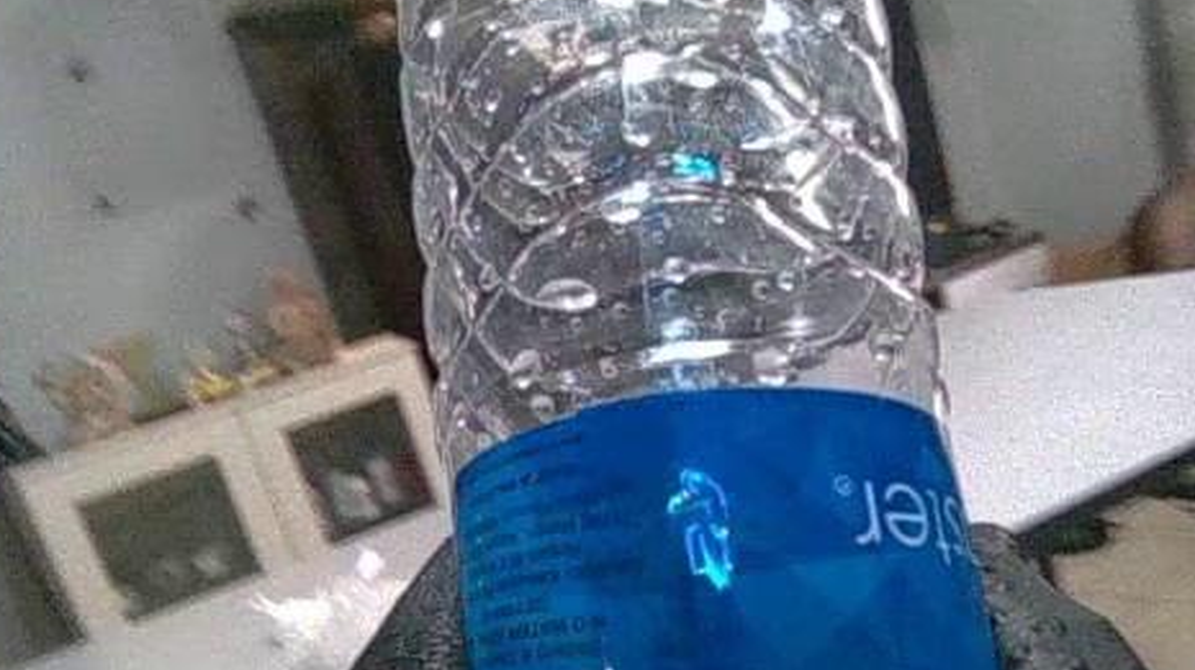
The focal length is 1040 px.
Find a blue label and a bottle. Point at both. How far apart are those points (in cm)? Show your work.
Blue label: at (720, 589), depth ≈ 6.6 cm
Bottle: at (687, 532), depth ≈ 6.7 cm
Offset across the image ≈ 0.4 cm
Depth offset = 6.7 - 6.6 = 0.1 cm
Total distance = sqrt(offset across the image^2 + depth offset^2) = sqrt(0.4^2 + 0.1^2) = 0.4 cm
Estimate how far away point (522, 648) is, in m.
0.07
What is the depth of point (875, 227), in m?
0.09
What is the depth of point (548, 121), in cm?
8.3
